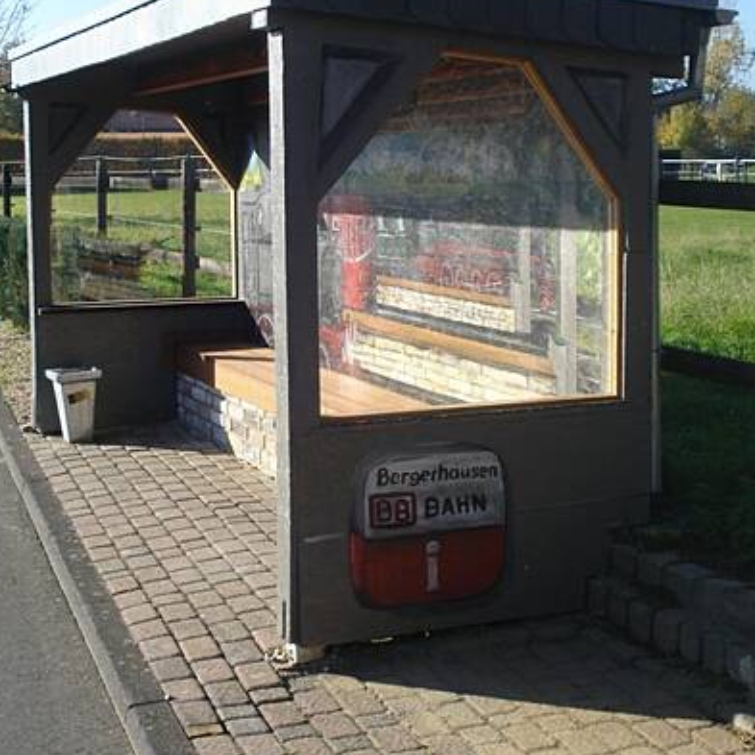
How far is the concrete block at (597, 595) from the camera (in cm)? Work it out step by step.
Endpoints: (600, 577), (598, 617)
Real size ≈ 17.1 cm
Apparent size = √((600 - 598)² + (617 - 577)²) = 40 px
Focal length ≈ 1290 px
Distance from the camera = focal length × real size / apparent size = 1290 × 17.1 / 40 = 551.5 cm
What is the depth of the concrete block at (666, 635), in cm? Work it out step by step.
Endpoints: (671, 609), (667, 655)
Real size ≈ 17.8 cm
Apparent size = √((671 - 667)² + (655 - 609)²) = 46 px
Distance from the camera = focal length × real size / apparent size = 1290 × 17.8 / 46 = 499.2 cm
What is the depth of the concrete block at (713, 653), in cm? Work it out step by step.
Endpoints: (712, 633), (715, 675)
Real size ≈ 15.5 cm
Apparent size = √((715 - 712)² + (675 - 633)²) = 42 px
Distance from the camera = focal length × real size / apparent size = 1290 × 15.5 / 42 = 476.1 cm
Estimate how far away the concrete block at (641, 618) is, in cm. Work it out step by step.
Endpoints: (640, 601), (639, 642)
Real size ≈ 16.3 cm
Apparent size = √((640 - 639)² + (642 - 601)²) = 41 px
Distance from the camera = focal length × real size / apparent size = 1290 × 16.3 / 41 = 512.9 cm
